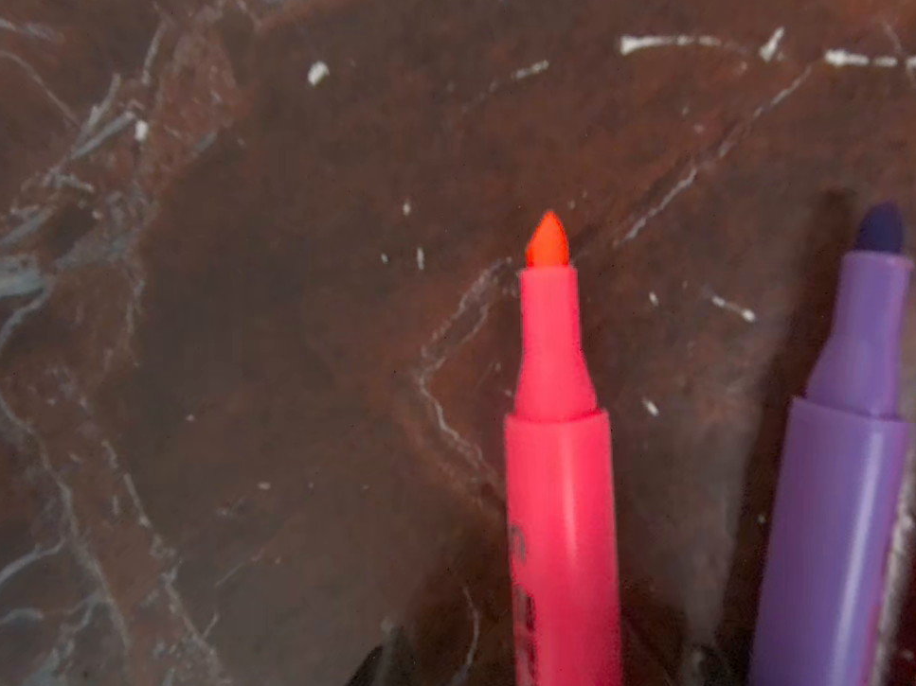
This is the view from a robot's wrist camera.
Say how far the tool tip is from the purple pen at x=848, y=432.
5.6 cm
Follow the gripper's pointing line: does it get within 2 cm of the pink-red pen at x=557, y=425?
no
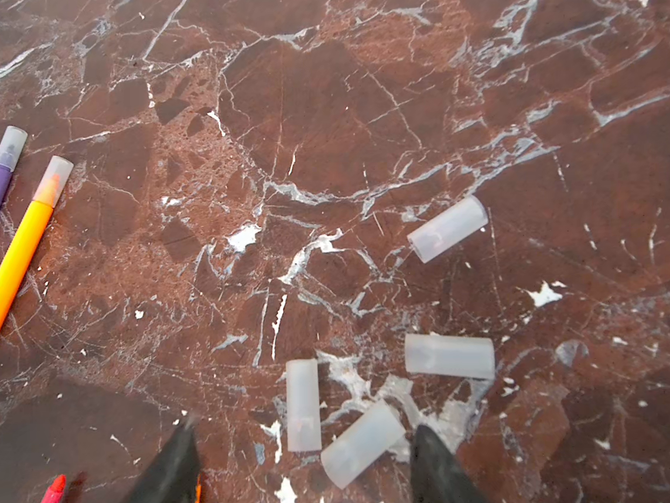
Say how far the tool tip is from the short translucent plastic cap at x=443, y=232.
12.5 cm
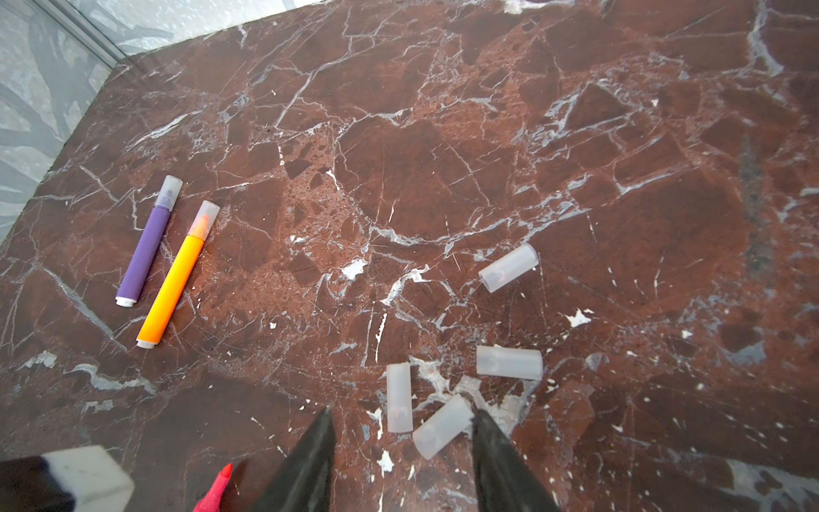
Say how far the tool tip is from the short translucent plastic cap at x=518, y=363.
9.5 cm
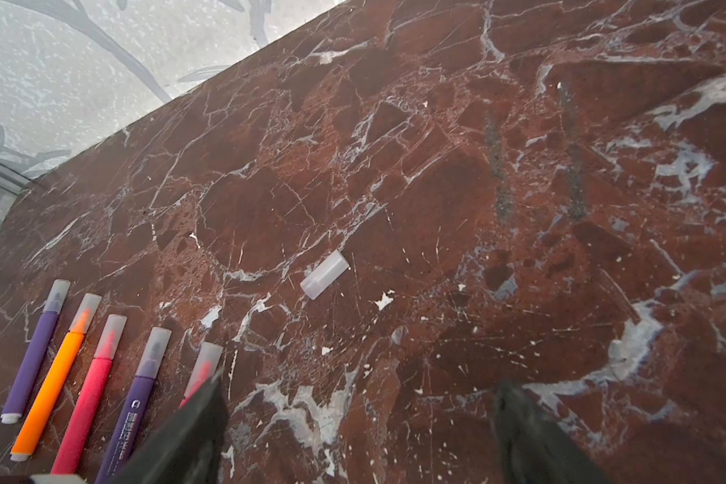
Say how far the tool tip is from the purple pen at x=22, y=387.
43.7 cm
